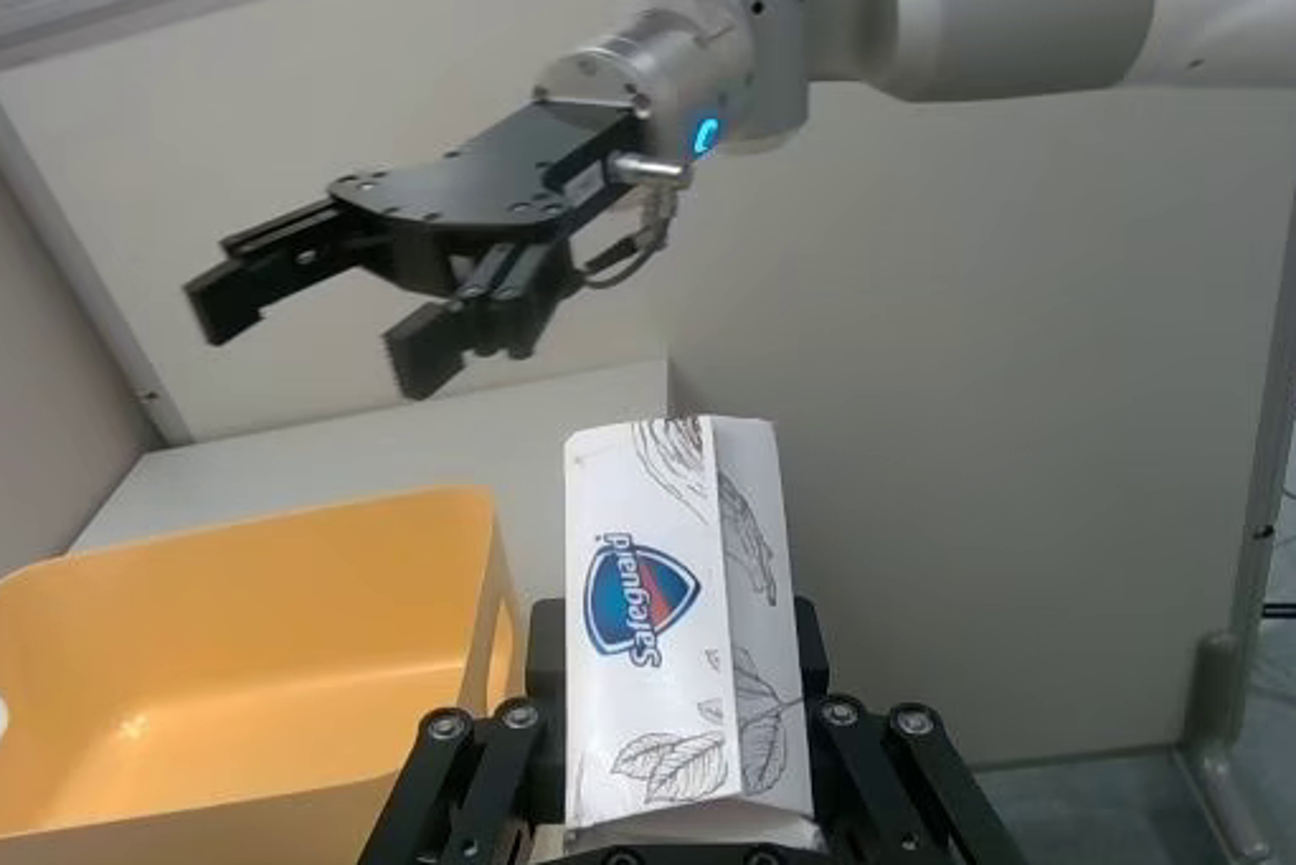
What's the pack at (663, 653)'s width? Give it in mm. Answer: 35mm
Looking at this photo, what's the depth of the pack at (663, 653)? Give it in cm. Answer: 14.5cm
